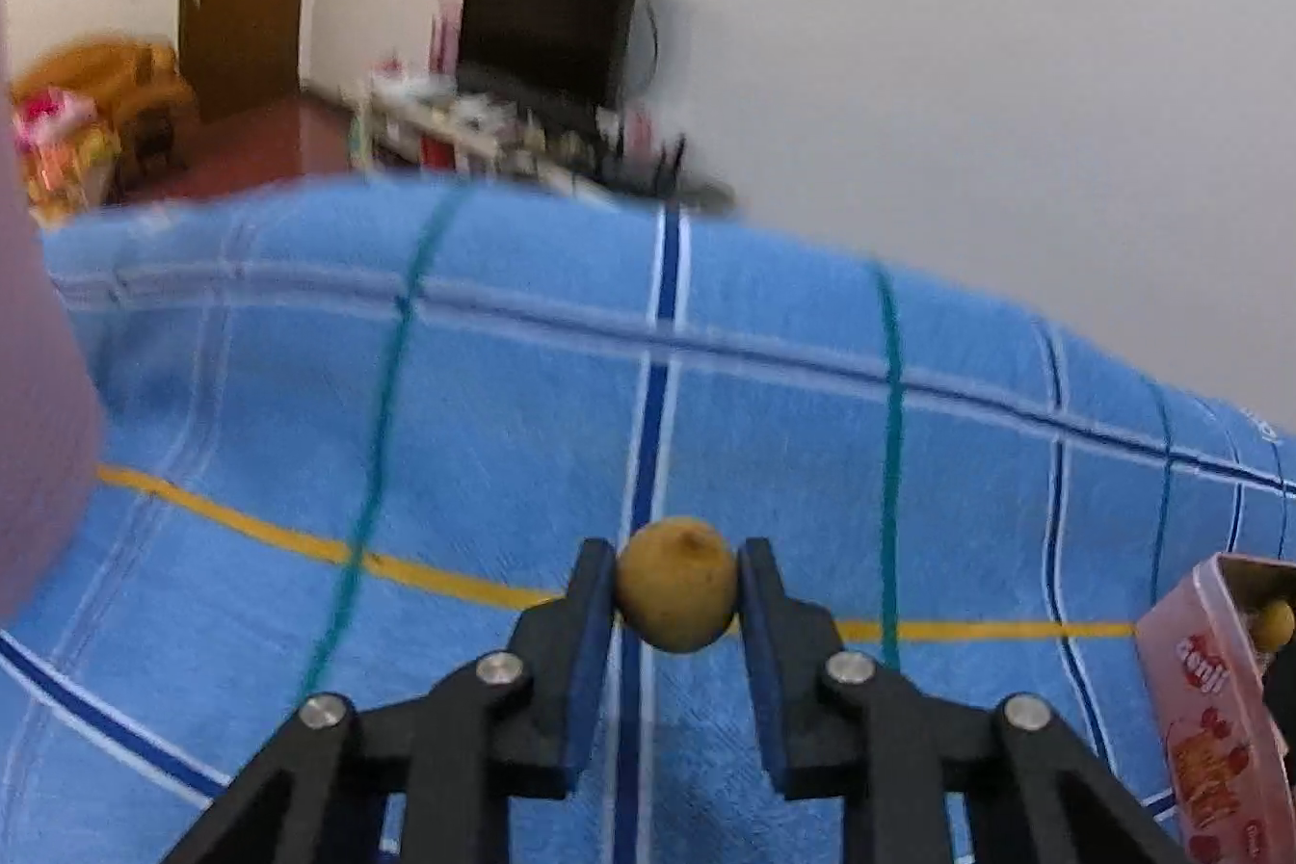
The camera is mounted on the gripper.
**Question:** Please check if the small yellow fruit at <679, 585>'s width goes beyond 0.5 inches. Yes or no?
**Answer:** yes

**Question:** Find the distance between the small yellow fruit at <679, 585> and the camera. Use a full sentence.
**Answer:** The camera is separated from the small yellow fruit at <679, 585> by 4.1 inches.

